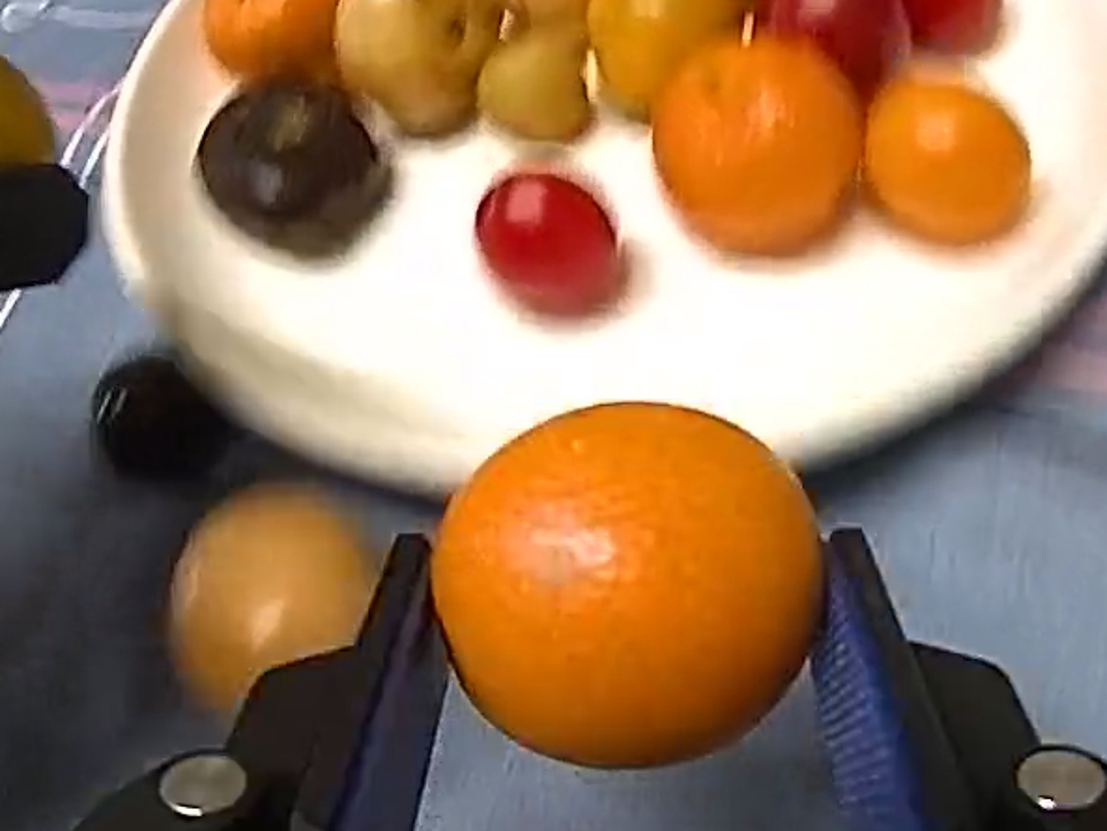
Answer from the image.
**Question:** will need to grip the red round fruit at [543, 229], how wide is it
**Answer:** 0.029m

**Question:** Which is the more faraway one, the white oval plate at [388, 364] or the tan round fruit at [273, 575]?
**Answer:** the white oval plate

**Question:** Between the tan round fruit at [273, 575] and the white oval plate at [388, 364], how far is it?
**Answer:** 0.064m

